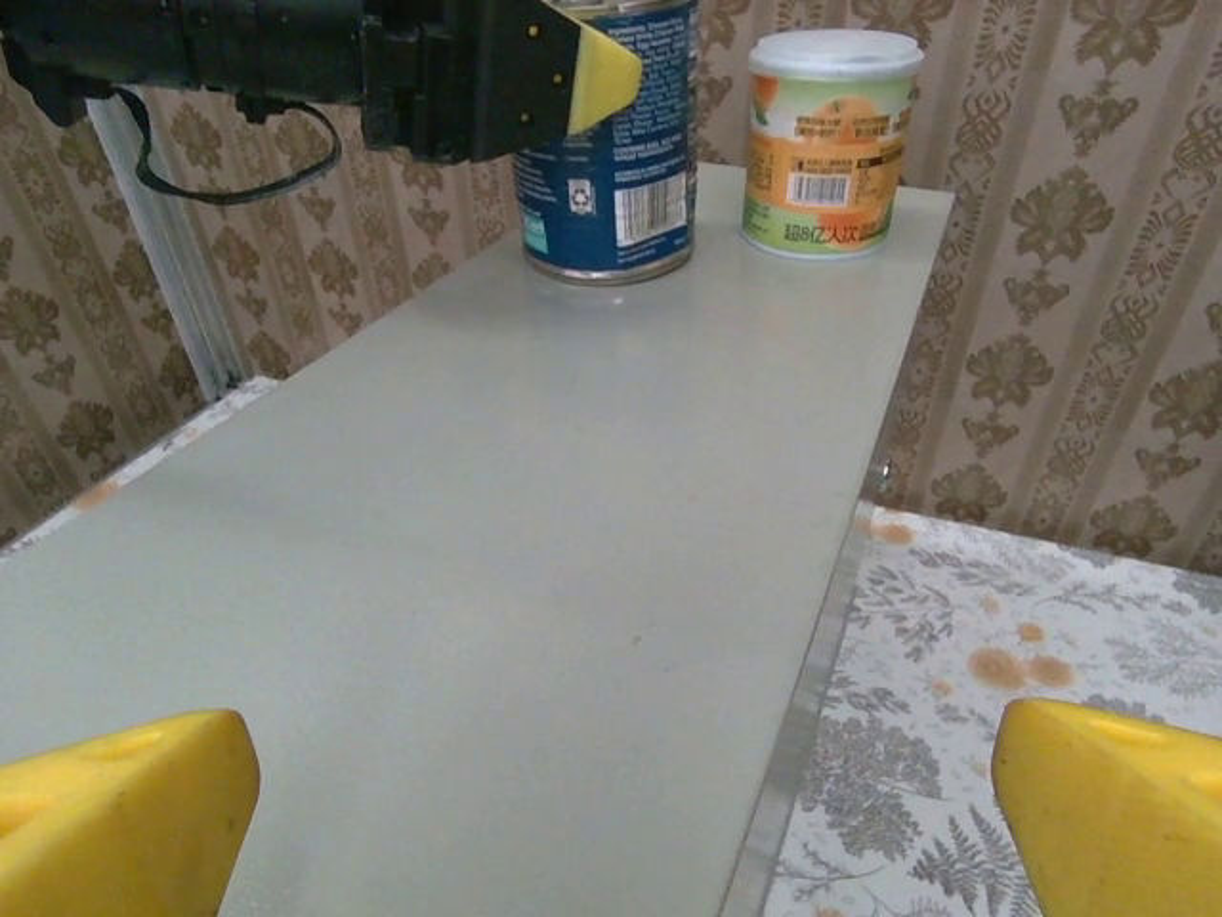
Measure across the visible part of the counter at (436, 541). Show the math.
Actual span ≈ 22.5 cm
Edge pixels: (41, 541), (841, 541)
Apparent span = 841 - 41 = 800 px
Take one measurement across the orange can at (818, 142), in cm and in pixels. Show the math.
Actual span ≈ 6.8 cm
Edge pixels: (751, 139), (903, 146)
Apparent span = sqrt((903 - 751)^2 + (146 - 139)^2) = 152 px
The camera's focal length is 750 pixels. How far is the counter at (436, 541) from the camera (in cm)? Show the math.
Depth = focal length * actual span / apparent span = 750 * 22.5 / 800 = 21.1 cm
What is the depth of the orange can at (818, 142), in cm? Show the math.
Depth = focal length * actual span / apparent span = 750 * 6.8 / 152 = 33.6 cm
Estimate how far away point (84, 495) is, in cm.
78.5
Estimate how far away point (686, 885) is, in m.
0.133
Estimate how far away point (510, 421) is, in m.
0.255
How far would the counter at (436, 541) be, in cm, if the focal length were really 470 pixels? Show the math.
Depth = focal length * actual span / apparent span = 470 * 22.5 / 800 = 13.2 cm
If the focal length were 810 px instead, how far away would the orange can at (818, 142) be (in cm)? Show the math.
Depth = focal length * actual span / apparent span = 810 * 6.8 / 152 = 36.2 cm
